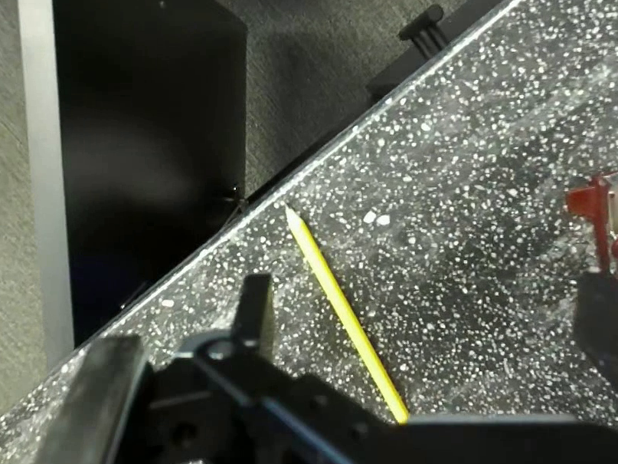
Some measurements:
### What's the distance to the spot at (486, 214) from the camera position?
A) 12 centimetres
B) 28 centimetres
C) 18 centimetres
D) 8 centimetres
B

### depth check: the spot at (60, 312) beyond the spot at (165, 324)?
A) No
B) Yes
B

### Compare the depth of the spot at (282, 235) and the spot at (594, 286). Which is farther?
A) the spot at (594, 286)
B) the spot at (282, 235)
B

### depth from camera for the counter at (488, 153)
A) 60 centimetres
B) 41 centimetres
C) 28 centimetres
C

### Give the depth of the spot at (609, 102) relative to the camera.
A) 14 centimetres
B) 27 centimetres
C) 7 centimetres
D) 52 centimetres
B

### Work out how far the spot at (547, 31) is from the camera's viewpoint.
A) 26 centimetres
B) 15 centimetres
A

